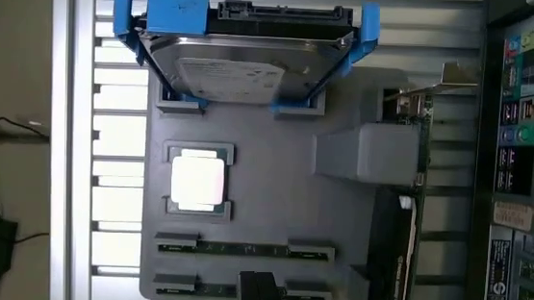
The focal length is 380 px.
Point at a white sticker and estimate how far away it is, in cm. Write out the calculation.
Location: (220, 80)
Opposite edges: (182, 77), (279, 85)
Size in the image = √((279 - 182)² + (85 - 77)²) = 97 px
Real size ≈ 6.1 cm
Distance = focal length · real size / size in the image = 380 · 6.1 / 97 = 23.9 cm
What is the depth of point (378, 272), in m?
0.270
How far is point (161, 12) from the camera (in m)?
0.164
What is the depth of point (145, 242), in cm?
32.5
